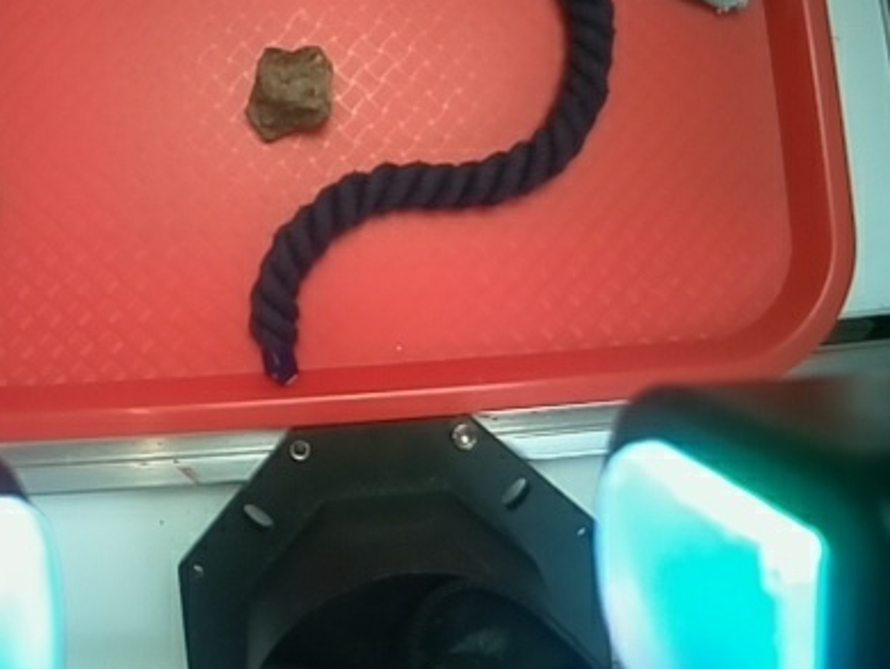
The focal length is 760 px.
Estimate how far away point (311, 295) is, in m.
0.292
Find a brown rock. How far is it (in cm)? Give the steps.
Pixel: (293, 92)
Opposite edges: (289, 51), (289, 135)
Apparent size = 135 − 51 = 84 px
Actual size ≈ 3.2 cm
Depth = focal length × actual size ÷ apparent size = 760 × 3.2 ÷ 84 = 29.0 cm
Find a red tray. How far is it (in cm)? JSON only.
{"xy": [795, 17], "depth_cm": 28.8}
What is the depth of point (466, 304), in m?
0.293
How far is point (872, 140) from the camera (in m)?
0.305
